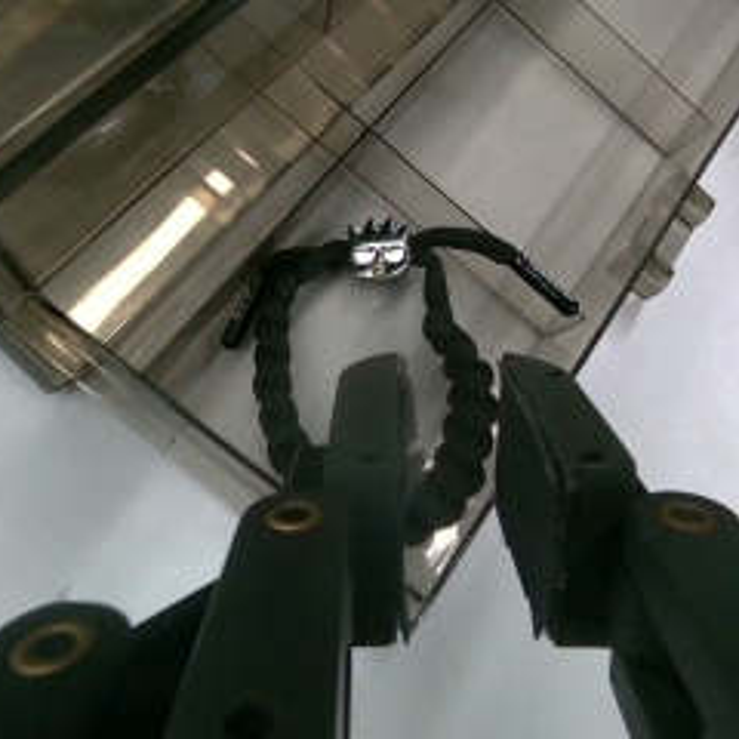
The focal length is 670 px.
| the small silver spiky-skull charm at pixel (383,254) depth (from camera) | 15 centimetres |
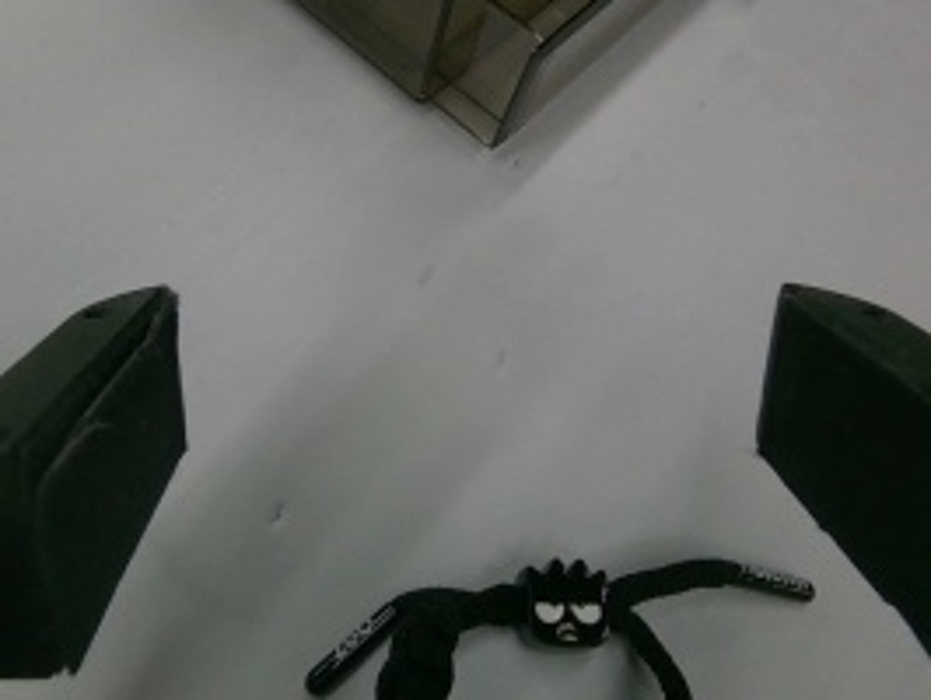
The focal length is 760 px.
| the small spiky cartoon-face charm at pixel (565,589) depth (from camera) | 12 centimetres |
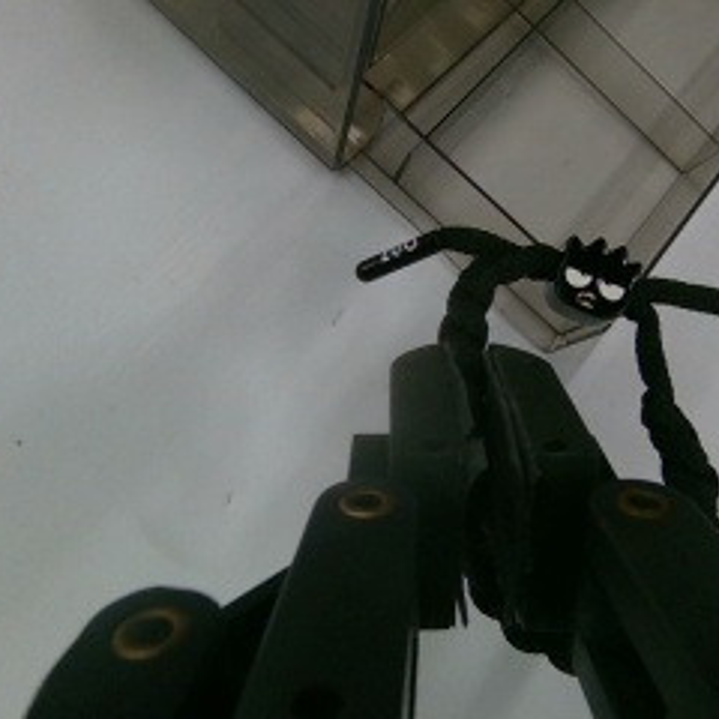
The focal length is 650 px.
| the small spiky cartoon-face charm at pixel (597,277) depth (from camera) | 11 centimetres |
